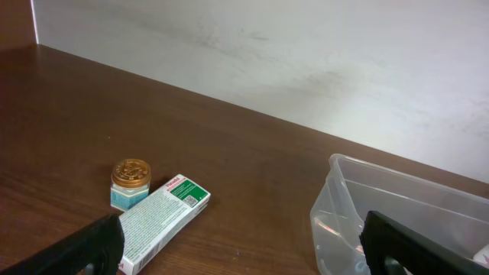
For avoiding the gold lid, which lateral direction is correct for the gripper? Right.
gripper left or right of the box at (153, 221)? Right.
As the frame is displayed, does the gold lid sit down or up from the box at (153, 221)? Up.
